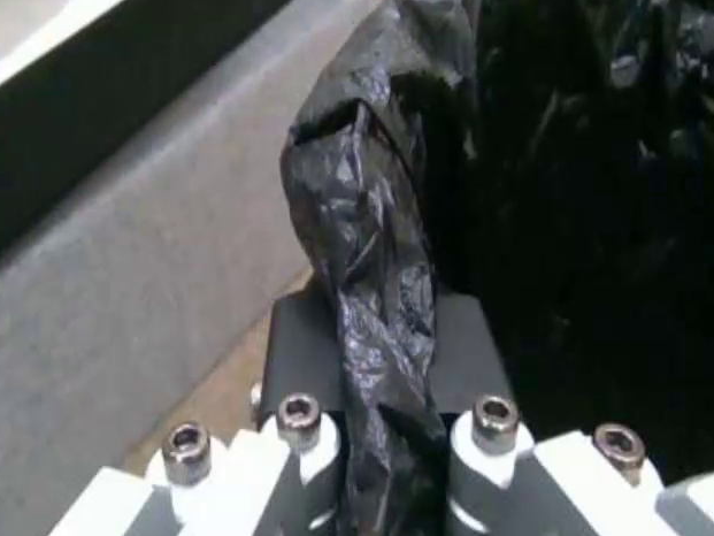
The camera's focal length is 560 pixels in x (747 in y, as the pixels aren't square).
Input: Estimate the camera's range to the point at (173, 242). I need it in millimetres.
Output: It's 372 millimetres away.
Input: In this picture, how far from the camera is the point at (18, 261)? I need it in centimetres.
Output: Maybe 27.8 centimetres.
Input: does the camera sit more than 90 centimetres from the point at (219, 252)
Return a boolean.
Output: False
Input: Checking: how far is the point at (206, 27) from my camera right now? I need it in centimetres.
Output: 34.3 centimetres.
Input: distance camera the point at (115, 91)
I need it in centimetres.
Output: Close to 29.8 centimetres.
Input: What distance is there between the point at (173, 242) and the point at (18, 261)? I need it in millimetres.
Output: roughly 107 millimetres
